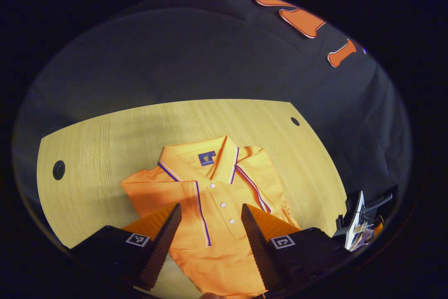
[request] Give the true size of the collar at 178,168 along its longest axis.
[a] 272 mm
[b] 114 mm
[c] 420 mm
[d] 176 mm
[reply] d
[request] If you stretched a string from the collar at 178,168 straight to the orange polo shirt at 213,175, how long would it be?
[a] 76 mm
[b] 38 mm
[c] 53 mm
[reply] a
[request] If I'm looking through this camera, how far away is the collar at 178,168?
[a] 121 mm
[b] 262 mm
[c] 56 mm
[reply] b
